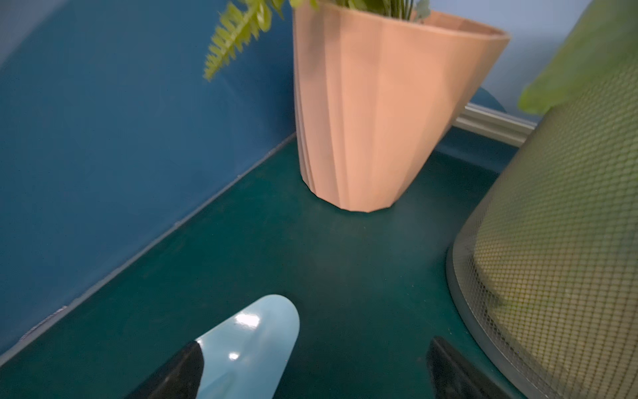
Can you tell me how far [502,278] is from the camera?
0.18 meters

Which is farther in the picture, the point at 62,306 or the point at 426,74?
the point at 62,306

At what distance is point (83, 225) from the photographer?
0.661ft

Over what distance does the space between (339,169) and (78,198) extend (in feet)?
0.77

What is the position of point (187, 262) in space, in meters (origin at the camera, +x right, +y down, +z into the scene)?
(-0.122, 0.043, 0.215)

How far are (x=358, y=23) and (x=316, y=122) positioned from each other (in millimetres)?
82

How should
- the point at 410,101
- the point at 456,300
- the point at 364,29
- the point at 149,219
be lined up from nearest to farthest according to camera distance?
the point at 364,29 → the point at 410,101 → the point at 456,300 → the point at 149,219

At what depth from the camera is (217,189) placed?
0.29 m

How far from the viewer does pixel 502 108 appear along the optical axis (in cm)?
35.2

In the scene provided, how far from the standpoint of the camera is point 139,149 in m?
0.22

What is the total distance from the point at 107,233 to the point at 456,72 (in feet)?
1.06

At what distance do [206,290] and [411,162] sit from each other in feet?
0.72

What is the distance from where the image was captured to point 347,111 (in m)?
0.18

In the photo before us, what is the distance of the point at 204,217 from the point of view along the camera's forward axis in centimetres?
25.2

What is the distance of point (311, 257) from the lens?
0.23 metres

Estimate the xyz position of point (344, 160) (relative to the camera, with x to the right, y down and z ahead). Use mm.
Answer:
(29, -49, 221)

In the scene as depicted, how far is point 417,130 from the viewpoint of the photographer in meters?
0.19

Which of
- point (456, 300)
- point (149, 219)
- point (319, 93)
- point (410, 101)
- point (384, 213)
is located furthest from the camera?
point (384, 213)

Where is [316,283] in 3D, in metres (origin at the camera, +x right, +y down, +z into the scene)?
(0.001, 0.062, 0.215)

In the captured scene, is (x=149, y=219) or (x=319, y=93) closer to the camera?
(x=319, y=93)

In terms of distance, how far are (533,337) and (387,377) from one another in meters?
0.10

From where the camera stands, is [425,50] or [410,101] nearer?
[425,50]

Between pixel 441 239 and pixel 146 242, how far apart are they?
1.098 feet
